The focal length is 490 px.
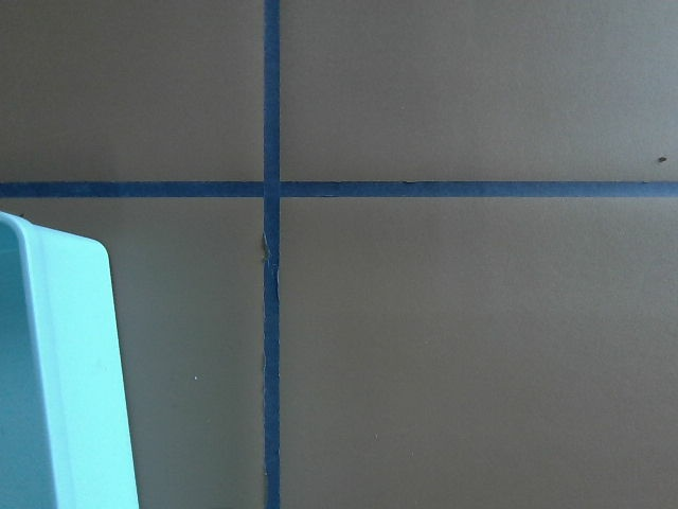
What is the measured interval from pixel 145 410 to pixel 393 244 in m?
0.191

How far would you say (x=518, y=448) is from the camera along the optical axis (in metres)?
0.321

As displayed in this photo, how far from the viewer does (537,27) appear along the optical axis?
31.8 centimetres

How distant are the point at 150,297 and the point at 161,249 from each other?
3.1 cm

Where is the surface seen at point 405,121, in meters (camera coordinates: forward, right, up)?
(0.316, 0.042, 0.085)

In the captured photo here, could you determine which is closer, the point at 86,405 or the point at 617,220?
the point at 86,405

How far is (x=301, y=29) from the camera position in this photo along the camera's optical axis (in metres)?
0.313

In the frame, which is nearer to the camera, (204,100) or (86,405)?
(86,405)

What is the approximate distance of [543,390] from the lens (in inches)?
12.64

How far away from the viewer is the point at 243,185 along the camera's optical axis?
1.028 ft

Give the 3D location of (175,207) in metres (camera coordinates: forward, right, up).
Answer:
(0.312, -0.105, 0.029)

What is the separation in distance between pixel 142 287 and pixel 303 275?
0.103 metres

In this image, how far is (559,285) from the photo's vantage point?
32.0cm

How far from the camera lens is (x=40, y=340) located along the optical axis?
0.696ft

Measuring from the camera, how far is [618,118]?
0.320 metres

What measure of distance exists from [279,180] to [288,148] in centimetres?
2.1

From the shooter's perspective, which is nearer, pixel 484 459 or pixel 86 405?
pixel 86 405

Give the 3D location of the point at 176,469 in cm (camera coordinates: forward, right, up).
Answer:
(31.4, -10.5, -13.9)

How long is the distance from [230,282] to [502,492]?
0.225 m

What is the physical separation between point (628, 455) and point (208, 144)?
13.47 inches

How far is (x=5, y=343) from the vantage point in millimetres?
306
